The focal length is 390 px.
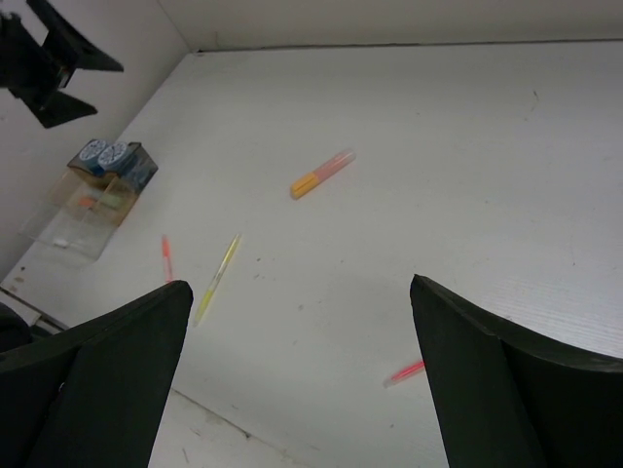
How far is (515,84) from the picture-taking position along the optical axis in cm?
58.3

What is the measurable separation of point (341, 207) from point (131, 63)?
69.9cm

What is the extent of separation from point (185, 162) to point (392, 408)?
581 millimetres

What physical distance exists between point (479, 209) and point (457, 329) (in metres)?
0.44

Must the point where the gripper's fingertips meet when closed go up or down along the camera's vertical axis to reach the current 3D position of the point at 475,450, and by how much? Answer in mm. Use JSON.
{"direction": "down", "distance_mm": 30}

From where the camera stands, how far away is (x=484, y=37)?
0.67 meters

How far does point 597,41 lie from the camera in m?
0.58

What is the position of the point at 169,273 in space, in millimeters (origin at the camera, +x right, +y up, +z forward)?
(-228, -58, 609)

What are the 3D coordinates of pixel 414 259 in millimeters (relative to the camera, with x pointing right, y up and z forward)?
(127, -29, 484)

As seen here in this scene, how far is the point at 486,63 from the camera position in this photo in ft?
2.06

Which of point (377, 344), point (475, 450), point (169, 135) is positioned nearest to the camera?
point (475, 450)

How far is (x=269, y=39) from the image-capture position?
0.89 metres

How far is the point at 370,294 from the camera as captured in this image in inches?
18.85

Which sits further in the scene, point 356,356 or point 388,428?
point 356,356

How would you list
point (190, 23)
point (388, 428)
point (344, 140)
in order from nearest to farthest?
point (388, 428) < point (344, 140) < point (190, 23)

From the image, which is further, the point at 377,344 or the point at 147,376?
the point at 377,344

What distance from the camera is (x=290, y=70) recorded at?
801 millimetres

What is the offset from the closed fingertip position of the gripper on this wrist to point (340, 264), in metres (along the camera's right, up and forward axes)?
(0.041, -0.018, 0.367)

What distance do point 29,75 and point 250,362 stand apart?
1.439 feet

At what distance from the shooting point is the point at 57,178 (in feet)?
2.71

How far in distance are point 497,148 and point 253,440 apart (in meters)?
0.49

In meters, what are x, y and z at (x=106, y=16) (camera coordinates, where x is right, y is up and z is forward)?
(-0.461, 0.491, 0.847)

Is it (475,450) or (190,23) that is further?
(190,23)

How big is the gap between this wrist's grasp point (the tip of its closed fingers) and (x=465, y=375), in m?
0.07

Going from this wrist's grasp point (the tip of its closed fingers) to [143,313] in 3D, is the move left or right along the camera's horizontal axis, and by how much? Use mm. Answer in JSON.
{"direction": "left", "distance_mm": 45}

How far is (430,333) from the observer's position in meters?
0.12

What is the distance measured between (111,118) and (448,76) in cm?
74.4
